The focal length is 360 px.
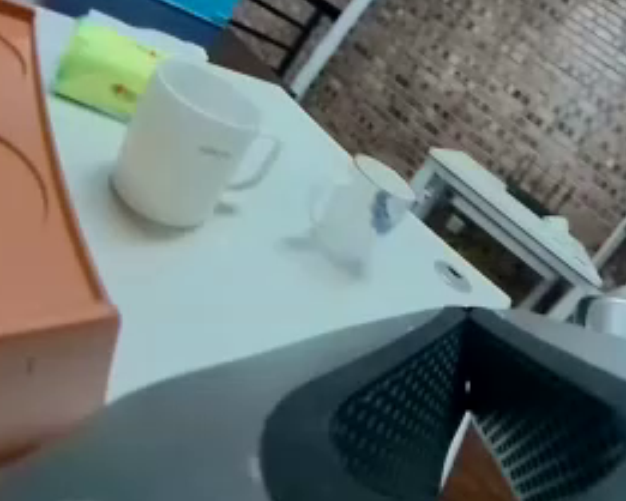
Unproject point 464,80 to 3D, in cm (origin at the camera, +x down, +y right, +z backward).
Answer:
(-100.8, 86.4, -189.0)

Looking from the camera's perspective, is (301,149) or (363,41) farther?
(363,41)

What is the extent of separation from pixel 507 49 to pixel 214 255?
7.075 feet

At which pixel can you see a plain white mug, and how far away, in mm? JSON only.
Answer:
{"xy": [188, 145], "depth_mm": 256}

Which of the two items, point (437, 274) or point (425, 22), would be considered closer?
point (437, 274)

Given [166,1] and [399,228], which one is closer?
[399,228]

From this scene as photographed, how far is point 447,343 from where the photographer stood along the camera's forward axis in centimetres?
10.2

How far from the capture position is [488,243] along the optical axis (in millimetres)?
2089

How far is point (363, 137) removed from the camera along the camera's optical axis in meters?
2.34

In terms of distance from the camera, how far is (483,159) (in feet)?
6.38

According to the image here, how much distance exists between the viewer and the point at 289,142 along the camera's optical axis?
0.56 meters

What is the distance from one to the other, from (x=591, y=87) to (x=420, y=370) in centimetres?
222.5

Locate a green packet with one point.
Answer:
(106, 73)

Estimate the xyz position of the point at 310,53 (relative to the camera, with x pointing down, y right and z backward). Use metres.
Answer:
(-1.364, -0.093, -2.421)

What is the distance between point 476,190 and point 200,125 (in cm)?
124.7

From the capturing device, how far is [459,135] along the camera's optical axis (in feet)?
6.53

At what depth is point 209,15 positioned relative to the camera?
802 millimetres

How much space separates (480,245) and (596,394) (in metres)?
2.27

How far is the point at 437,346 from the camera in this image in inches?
3.85
